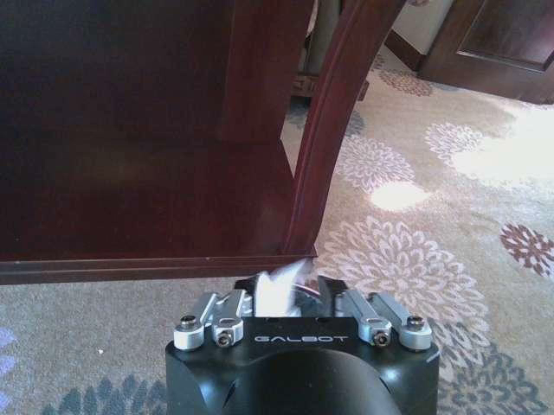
(1) The spot at column 295, row 122: more than 0.52 m from the lens or not?
Solution: yes
(2) Tell me the distance from the viewpoint to the spot at column 216, row 82. Answer in metres. Tell me briefly.
Solution: Roughly 0.858 m from the viewpoint.
(3) What's the depth to the spot at column 155, row 19 (metres)? Tell me briefly.
Solution: 0.735 m from the camera.
(4) Depth reading at the spot at column 53, row 73 (metres)? Answer in a sentence.
Solution: I'd say 0.771 m.
(5) Can you tell how far the spot at column 395, row 39 is from the camera (metres)? Tell me briefly.
Solution: Around 2.102 m.
(6) Estimate the true distance between the spot at column 53, row 73 and the spot at column 395, row 39. Answer in metres. Tell me briefly.
Solution: Close to 1.987 m.
(7) What's the camera depth reading for the spot at column 170, row 240 (metres)? Tell me briefly.
Solution: 0.708 m from the camera.
